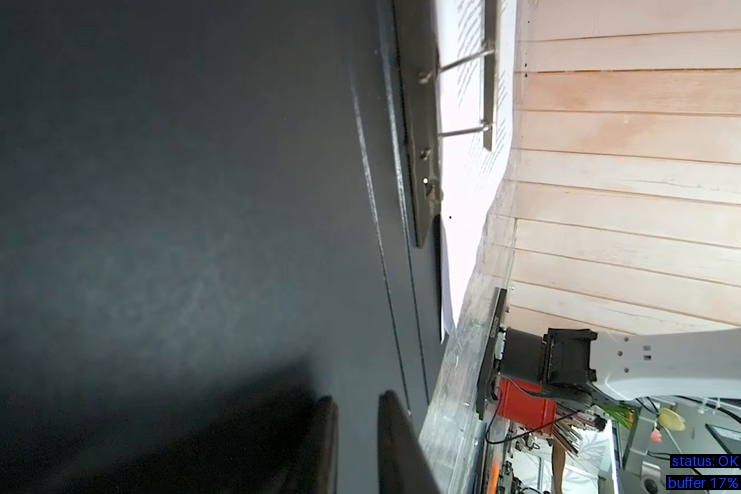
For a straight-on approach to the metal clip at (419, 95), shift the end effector 19 millimeters to the right and 63 millimeters up.
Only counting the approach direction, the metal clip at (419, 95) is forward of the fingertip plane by 46 millimeters.
